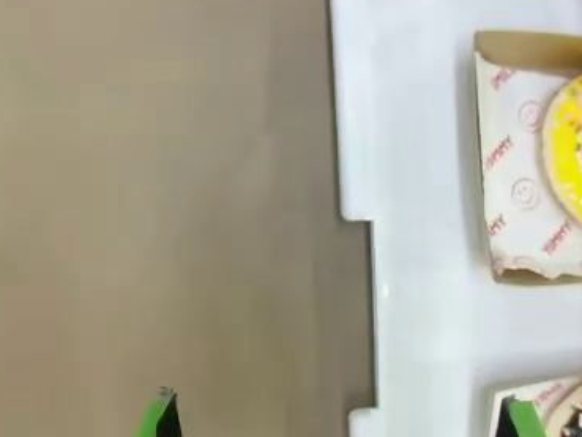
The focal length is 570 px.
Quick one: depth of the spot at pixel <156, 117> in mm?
302

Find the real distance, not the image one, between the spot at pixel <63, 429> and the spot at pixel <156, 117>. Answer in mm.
187

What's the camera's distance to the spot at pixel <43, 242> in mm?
300

